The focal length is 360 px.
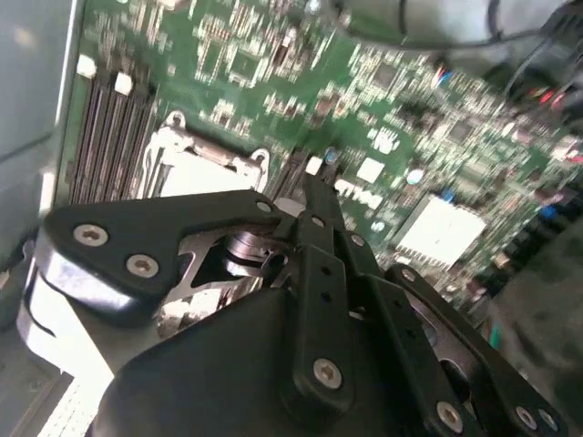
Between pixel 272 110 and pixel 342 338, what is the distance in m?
0.168

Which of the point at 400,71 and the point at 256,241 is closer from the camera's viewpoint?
the point at 256,241

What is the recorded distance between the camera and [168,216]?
9.1 centimetres

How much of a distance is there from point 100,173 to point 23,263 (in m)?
0.087

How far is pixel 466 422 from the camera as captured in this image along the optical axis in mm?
67

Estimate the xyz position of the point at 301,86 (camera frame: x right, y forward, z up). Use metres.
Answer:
(0.006, 0.209, 0.075)

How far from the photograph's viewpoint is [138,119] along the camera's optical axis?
218 mm

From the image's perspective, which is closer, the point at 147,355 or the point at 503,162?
the point at 147,355

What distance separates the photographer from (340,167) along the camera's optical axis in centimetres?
23.1

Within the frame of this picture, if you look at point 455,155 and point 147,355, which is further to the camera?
point 455,155

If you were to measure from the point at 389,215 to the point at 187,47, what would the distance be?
164mm

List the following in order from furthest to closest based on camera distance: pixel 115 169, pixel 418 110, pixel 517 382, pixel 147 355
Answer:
pixel 115 169
pixel 418 110
pixel 517 382
pixel 147 355

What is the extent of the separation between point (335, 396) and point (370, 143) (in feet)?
0.606

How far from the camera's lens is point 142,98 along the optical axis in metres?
0.209

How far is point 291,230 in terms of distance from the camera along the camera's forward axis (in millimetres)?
126

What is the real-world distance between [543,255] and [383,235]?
99 millimetres

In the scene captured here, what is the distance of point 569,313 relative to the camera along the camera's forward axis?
19.7cm

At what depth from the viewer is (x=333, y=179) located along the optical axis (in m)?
0.226

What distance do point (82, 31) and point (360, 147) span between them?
17.2cm

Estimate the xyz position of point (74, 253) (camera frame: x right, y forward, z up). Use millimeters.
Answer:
(-41, 68, -7)

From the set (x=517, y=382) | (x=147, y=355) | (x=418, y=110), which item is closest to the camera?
(x=147, y=355)

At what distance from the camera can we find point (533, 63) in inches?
7.84

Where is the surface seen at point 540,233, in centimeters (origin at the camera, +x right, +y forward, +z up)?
(16.7, 23.8, -1.2)
